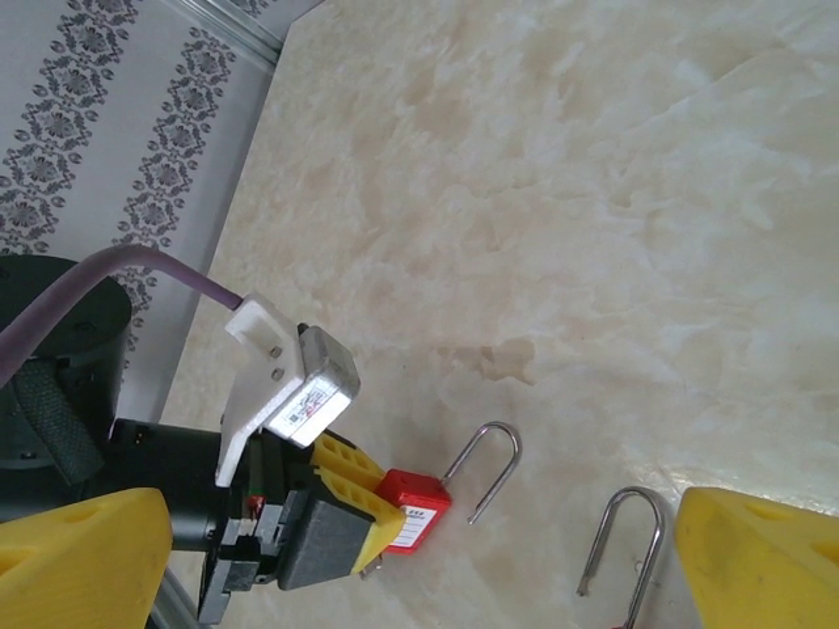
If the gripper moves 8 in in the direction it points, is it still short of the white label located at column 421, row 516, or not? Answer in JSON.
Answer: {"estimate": false}
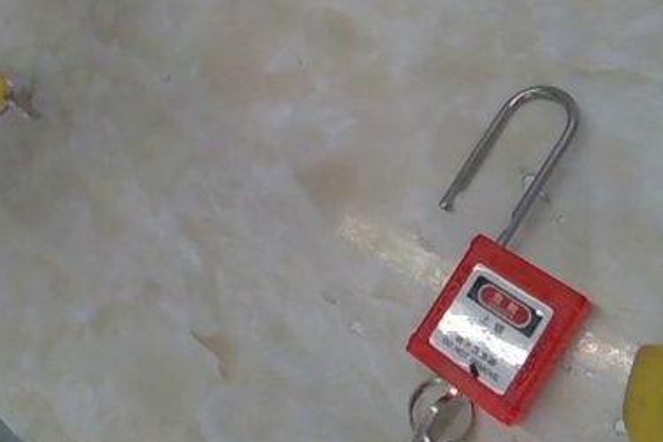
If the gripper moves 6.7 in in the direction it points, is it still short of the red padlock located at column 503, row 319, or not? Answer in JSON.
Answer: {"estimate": false}
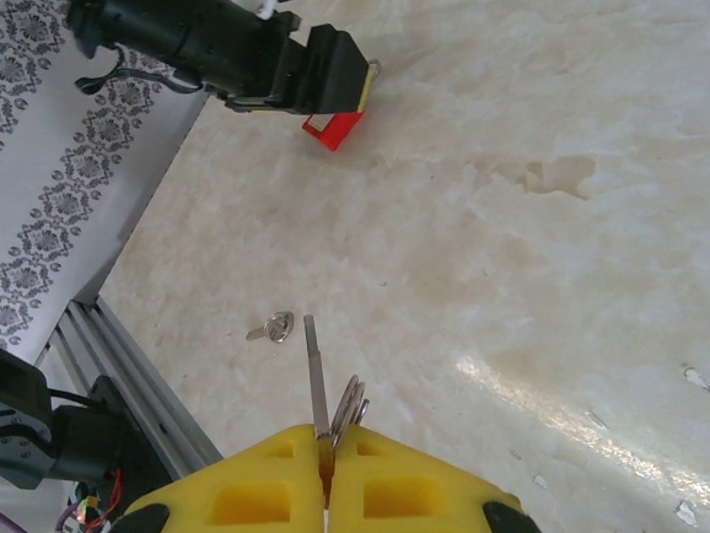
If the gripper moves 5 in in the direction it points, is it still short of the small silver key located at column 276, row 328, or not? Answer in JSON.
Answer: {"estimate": true}
